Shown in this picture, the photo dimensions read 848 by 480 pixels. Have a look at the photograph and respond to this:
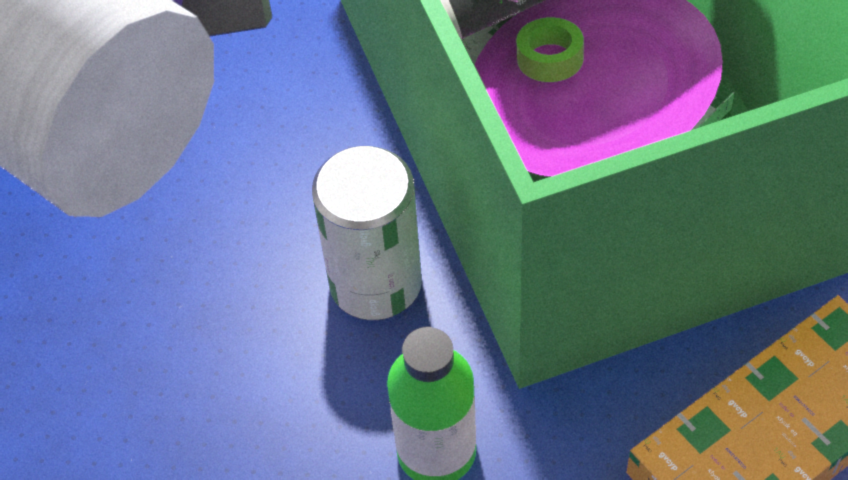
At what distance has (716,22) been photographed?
1.14 metres

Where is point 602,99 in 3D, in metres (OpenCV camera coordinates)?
(0.128, -0.101, 1.086)

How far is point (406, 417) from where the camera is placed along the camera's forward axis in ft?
3.00

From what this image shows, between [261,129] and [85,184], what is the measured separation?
60.3 centimetres

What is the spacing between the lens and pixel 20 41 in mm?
526

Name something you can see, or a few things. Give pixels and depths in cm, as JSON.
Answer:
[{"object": "bottle", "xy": [433, 407], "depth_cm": 90.3}, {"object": "can", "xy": [368, 231], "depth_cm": 95.9}]

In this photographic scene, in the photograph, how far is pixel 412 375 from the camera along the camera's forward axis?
891mm

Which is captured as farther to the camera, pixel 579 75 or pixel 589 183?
pixel 579 75

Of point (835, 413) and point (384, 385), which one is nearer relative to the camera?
point (835, 413)

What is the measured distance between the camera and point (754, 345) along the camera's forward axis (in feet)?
3.39

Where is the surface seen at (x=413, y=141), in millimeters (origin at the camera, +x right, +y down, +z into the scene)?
(-8, -72, 1107)

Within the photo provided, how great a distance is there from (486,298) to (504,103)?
15.7cm

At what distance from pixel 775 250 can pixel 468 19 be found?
269 millimetres

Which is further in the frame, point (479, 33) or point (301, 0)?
point (301, 0)

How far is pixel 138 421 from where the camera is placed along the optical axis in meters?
1.02

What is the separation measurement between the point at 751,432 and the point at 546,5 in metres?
0.37

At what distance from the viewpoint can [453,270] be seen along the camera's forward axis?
1076mm

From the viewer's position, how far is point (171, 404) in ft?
3.37
